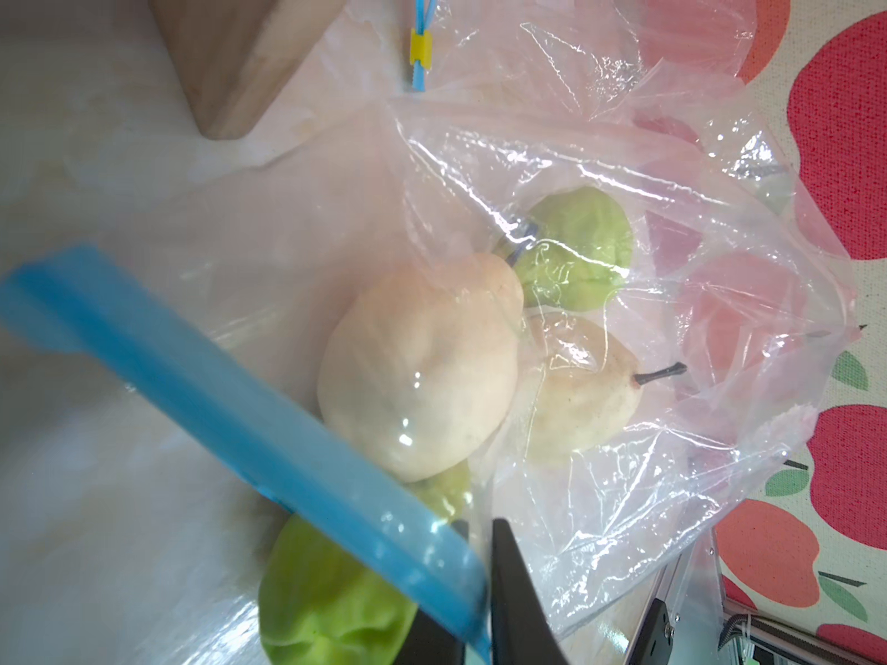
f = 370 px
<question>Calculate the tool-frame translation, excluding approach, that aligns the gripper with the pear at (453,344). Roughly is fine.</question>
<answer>The gripper should go 0.01 meters to the left and 0.03 meters up.</answer>
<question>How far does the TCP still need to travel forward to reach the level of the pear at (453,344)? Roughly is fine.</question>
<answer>Still 0.05 meters.</answer>
